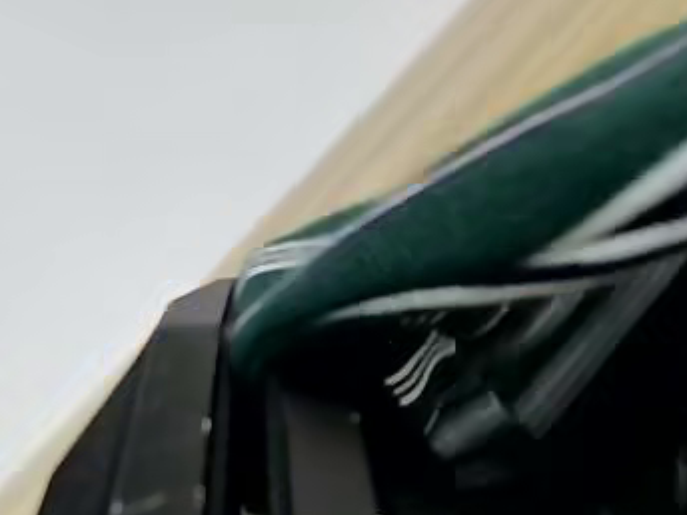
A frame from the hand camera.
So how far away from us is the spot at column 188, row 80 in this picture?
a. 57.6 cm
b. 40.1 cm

a

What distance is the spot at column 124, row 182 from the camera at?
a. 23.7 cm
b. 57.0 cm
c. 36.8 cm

b

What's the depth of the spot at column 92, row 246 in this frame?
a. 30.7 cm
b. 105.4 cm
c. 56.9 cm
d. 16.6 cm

c

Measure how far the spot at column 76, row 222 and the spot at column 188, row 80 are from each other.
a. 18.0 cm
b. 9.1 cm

a

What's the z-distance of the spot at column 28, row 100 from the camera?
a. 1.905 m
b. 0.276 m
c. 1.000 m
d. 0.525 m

d

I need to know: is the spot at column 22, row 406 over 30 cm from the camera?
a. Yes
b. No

a

